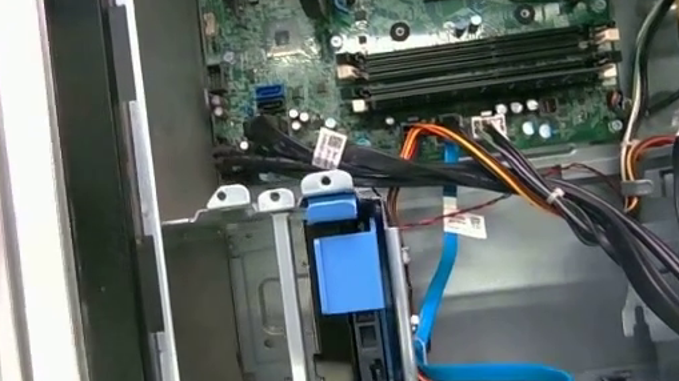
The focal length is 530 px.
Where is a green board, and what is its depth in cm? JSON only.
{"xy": [266, 41], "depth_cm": 32.4}
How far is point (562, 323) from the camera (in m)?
0.329
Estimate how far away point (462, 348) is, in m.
0.334
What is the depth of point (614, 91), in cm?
30.4
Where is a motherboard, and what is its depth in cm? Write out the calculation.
Location: (370, 8)
Edge pixels: (202, 15), (611, 15)
Size in pixels = 611 − 202 = 409 px
True size ≈ 24.6 cm
Distance = focal length × true size / size in pixels = 530 × 24.6 / 409 = 31.9 cm
